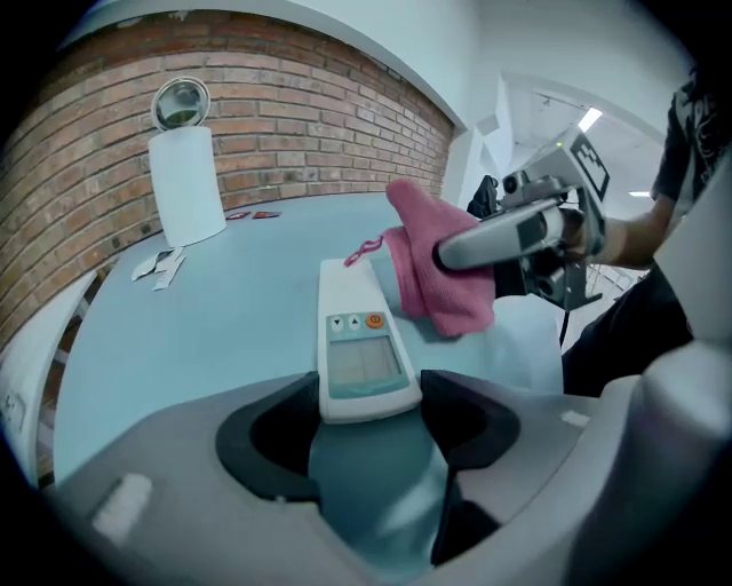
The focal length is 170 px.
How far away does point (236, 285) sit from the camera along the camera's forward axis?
0.537 ft

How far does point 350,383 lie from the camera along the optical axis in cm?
8.6

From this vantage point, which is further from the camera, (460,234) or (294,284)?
(294,284)

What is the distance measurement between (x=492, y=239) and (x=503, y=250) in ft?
0.036

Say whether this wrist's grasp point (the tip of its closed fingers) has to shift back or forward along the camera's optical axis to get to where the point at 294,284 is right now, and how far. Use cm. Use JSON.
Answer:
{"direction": "forward", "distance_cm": 6.5}

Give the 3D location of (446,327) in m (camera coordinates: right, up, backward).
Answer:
(0.057, -0.030, -0.120)

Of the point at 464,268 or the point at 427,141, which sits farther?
the point at 427,141

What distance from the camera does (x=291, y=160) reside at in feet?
1.694

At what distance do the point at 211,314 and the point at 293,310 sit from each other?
0.271 feet

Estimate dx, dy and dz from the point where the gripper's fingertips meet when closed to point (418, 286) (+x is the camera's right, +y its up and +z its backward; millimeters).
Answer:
(28, 54, -16)

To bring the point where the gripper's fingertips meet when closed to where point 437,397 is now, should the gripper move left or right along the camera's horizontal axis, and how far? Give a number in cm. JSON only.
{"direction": "right", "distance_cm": 2.4}

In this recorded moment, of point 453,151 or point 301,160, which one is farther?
point 453,151

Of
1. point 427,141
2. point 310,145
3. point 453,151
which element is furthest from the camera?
point 453,151

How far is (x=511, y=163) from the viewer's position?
8.595 ft

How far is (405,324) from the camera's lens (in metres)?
0.147

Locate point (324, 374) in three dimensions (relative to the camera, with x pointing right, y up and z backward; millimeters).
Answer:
(-26, -49, -89)

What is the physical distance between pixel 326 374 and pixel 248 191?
64.9 centimetres

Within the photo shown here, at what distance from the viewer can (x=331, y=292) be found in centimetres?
12.6

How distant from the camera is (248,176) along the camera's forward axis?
441mm

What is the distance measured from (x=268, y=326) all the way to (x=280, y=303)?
1.11 inches

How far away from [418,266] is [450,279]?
25mm

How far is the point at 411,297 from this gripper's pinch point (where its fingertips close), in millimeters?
55

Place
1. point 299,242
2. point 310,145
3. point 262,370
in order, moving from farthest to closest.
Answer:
point 310,145 > point 299,242 > point 262,370

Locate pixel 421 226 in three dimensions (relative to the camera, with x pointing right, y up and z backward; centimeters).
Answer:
(3.7, 4.3, -11.7)

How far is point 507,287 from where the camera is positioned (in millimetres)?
148

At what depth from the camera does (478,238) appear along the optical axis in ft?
0.326

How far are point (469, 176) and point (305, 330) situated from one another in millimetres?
1980
